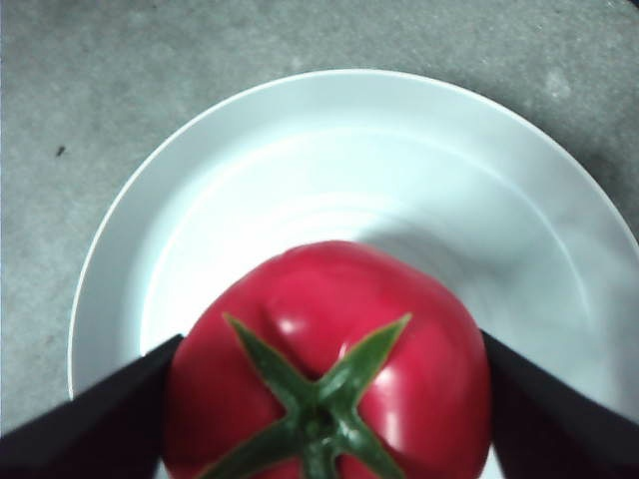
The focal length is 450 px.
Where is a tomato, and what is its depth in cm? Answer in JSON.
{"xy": [314, 308], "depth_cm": 8.8}
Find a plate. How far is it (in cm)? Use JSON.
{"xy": [402, 164], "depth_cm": 15.1}
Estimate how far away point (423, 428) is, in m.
0.078
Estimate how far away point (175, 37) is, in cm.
17.6
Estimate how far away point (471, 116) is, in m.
0.137
